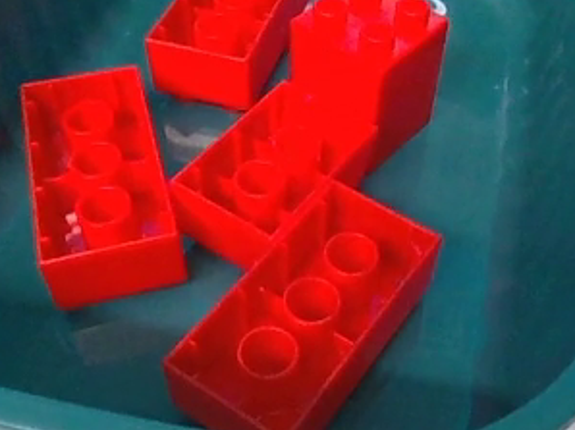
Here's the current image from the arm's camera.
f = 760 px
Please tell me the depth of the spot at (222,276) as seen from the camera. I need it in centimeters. approximately 19.8 cm
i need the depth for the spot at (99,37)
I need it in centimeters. approximately 25.6 cm
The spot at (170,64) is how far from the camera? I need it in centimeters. approximately 22.7 cm
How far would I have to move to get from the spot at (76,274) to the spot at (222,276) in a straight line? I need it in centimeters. approximately 3.6 cm
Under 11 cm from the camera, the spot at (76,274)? nope
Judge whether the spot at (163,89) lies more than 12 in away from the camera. nope
